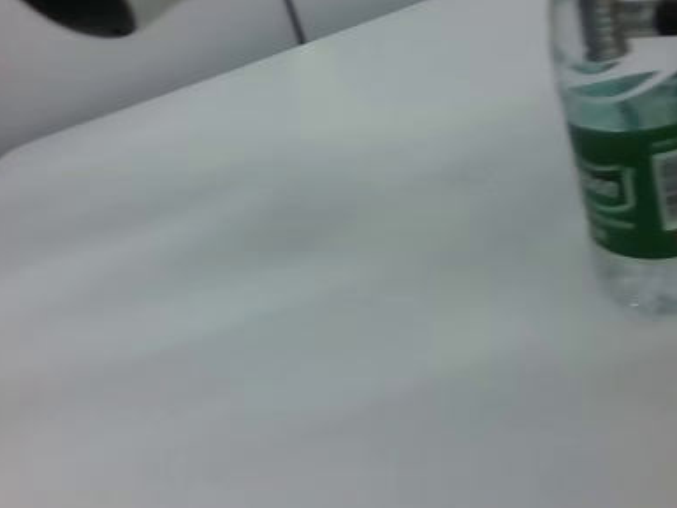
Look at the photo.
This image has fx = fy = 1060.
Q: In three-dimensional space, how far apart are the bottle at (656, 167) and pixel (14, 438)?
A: 28.1 centimeters
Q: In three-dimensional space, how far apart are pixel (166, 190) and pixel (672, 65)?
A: 35.0 centimeters
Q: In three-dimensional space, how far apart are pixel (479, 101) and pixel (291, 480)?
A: 30.1 centimeters
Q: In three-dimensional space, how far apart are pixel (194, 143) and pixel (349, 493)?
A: 35.9 centimeters
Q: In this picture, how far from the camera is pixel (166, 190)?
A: 62.7 centimeters
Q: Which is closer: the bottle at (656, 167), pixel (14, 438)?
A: the bottle at (656, 167)
